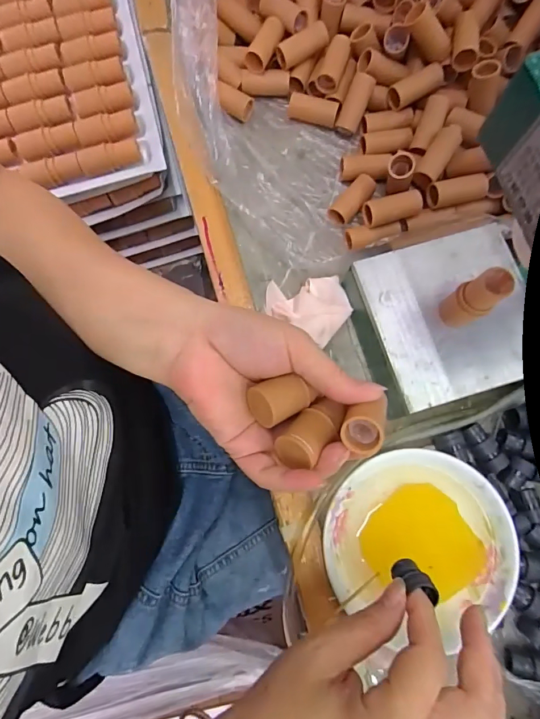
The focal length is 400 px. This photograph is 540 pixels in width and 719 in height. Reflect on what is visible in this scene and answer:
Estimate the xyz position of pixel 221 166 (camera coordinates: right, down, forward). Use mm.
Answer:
(-43, -174, 363)

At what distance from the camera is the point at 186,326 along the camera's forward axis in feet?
0.725

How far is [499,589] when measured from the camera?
0.280 m

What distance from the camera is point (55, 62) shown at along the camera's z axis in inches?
15.65

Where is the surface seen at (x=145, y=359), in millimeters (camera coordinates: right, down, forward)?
(-70, 0, 226)

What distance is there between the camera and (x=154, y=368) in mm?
226

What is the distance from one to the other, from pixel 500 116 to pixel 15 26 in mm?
485

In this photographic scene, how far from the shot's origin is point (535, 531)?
29.6 centimetres

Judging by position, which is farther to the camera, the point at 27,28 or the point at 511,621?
the point at 27,28

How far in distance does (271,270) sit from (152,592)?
0.294 meters

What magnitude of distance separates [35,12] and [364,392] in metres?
0.497

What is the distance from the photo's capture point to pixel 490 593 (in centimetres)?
28.2

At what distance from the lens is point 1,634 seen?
0.174 m

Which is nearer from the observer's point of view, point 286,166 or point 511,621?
point 511,621

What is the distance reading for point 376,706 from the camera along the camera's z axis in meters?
0.175

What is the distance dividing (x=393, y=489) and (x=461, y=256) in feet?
0.605

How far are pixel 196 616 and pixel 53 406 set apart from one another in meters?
0.257

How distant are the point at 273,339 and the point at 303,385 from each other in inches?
1.36

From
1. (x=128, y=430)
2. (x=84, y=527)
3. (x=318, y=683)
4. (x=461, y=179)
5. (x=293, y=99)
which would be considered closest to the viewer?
(x=318, y=683)

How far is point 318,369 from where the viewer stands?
0.709 ft

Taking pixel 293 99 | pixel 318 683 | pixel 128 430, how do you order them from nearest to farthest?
pixel 318 683, pixel 128 430, pixel 293 99

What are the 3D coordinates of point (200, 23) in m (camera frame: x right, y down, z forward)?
(-0.059, -0.286, 0.341)
